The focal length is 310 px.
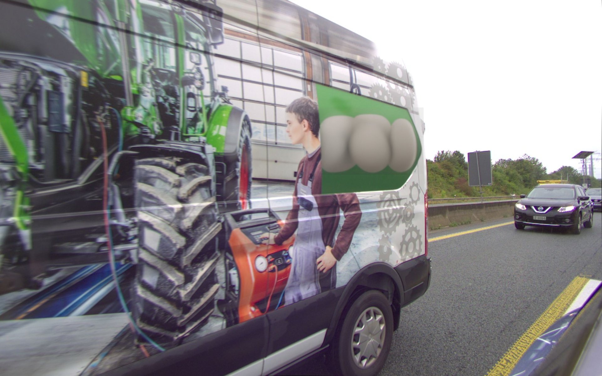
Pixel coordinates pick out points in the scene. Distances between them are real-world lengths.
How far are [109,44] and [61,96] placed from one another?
285 mm

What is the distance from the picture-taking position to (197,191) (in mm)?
1534

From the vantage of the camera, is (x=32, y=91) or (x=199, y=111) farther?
(x=199, y=111)

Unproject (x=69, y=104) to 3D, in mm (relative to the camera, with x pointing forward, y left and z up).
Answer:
(1201, 876, 296)

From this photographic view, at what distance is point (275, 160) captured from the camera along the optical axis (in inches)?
64.1

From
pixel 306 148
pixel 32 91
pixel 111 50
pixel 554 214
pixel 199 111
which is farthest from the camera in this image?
pixel 554 214

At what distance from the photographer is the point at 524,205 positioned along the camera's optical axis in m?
11.3

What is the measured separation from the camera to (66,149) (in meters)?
1.12

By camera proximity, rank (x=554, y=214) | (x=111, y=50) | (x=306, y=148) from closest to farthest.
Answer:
(x=111, y=50) < (x=306, y=148) < (x=554, y=214)

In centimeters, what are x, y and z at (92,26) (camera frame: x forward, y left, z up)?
(129, 85, 63)

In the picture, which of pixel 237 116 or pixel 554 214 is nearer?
pixel 237 116

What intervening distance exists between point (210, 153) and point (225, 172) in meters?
0.17

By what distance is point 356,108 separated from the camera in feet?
7.62

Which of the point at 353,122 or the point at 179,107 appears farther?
the point at 353,122

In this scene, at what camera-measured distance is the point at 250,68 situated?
1.53m

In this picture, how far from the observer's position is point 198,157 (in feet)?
4.38

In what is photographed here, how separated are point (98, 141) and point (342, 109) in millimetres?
1404

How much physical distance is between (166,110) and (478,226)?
12848mm

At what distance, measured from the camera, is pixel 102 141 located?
4.11 feet

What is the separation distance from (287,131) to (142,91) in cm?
70

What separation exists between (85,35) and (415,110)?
2.61 meters

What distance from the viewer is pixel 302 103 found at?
198 cm

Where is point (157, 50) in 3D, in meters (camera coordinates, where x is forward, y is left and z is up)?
(1.35, 0.60, 0.56)
